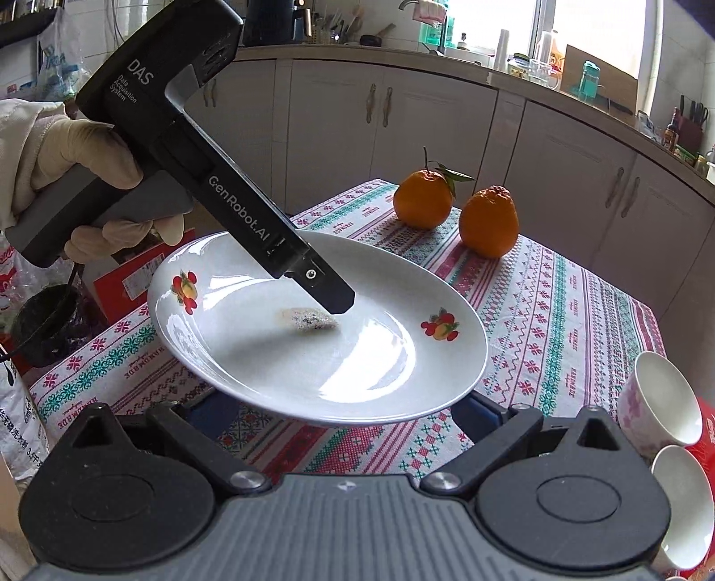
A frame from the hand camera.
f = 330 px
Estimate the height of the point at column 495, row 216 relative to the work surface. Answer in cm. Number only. 6.4
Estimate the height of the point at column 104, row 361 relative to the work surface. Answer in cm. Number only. 0.0
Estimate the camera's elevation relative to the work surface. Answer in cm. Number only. 20.0
